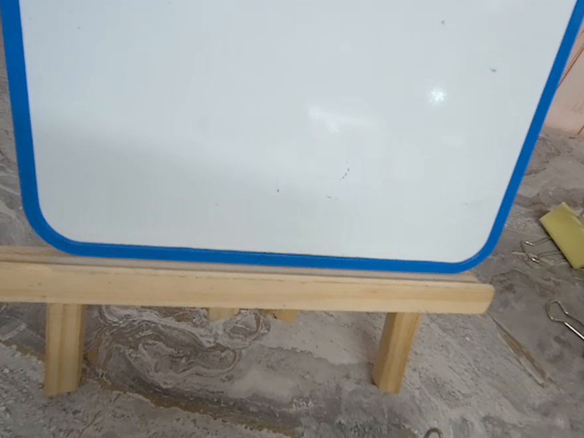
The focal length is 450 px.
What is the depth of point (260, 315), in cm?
27.3
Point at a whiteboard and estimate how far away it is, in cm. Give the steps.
Pixel: (294, 2)
Edges: (5, 45), (571, 45)
Size in pixels = 571 - 5 = 566 px
Real size: about 20.7 cm
Depth = focal length * real size / size in pixels = 450 * 20.7 / 566 = 16.5 cm
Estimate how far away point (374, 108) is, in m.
0.175
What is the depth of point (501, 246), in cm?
36.6
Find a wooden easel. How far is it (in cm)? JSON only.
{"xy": [16, 273], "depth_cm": 16.5}
